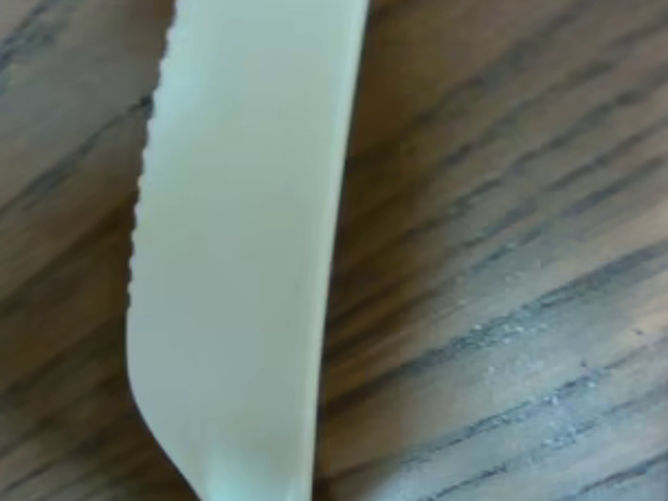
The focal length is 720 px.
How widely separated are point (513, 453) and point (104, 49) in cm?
6.7

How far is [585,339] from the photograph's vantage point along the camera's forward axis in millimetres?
85

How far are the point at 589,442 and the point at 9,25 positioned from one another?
8.1 centimetres

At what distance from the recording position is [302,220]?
0.08 meters

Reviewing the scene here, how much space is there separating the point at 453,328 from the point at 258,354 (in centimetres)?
2.3

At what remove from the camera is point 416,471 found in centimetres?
9.0

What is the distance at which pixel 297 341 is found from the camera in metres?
0.08

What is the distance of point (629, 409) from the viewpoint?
0.09 metres

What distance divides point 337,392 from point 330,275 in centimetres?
1.5

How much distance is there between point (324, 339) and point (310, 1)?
1.43 inches

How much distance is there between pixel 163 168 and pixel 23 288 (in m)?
0.02

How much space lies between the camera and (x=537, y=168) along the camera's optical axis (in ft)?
0.25

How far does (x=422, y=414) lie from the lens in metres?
0.09

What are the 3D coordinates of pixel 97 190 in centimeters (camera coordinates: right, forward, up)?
(-2.5, 7.4, 0.6)

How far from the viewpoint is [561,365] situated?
0.09 meters

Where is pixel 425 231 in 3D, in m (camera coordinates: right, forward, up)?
(0.010, 0.079, 0.002)

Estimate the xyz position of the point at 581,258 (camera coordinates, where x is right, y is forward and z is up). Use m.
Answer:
(0.027, 0.081, -0.001)

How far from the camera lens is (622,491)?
9.3 centimetres
